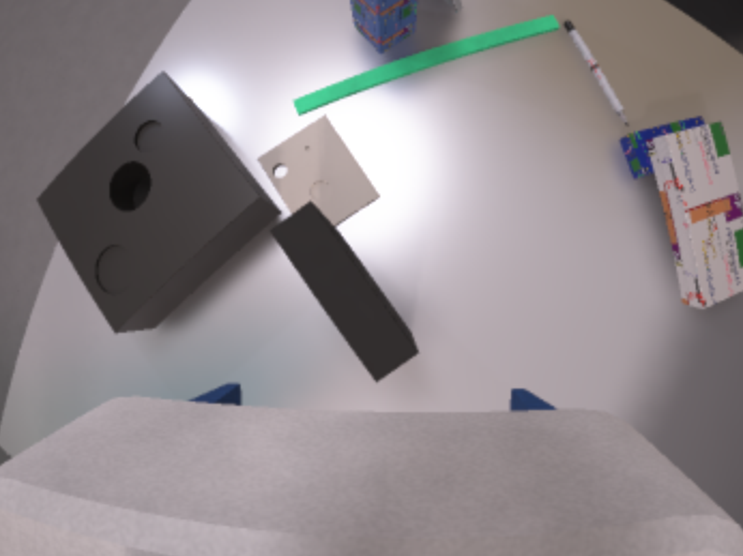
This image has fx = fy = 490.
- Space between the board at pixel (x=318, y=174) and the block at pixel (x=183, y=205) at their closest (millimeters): 7
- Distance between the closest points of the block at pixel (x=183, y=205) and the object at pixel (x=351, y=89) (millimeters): 68
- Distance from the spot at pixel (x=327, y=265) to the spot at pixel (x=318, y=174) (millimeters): 178
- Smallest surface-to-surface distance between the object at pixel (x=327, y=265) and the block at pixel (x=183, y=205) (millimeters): 49
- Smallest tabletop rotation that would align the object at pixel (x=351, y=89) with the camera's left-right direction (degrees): 22
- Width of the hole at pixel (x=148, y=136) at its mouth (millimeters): 29
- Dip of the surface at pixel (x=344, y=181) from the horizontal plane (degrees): 1
